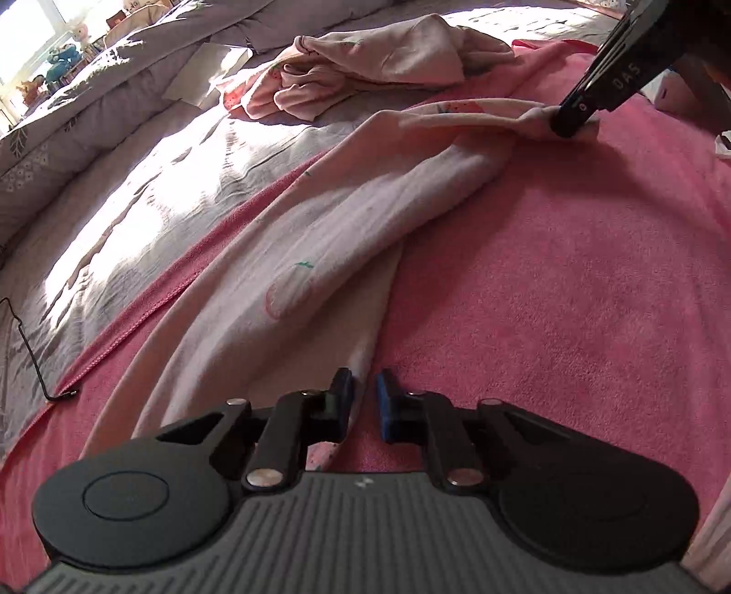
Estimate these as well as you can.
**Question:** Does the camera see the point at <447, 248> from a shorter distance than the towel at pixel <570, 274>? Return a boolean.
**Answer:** False

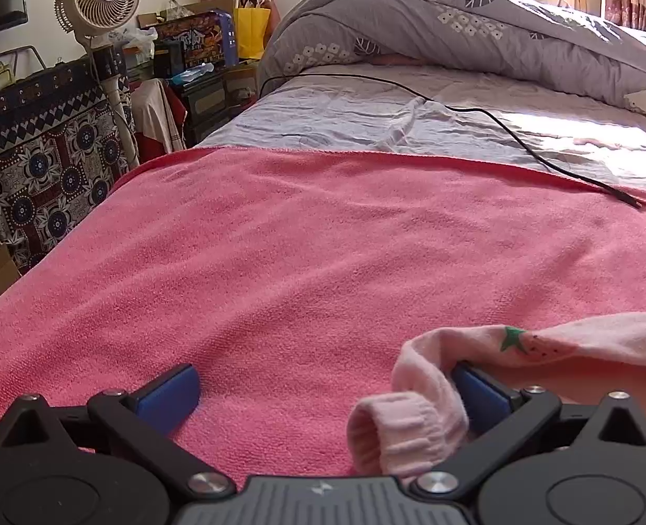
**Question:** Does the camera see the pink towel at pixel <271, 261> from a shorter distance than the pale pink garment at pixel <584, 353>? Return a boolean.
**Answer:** False

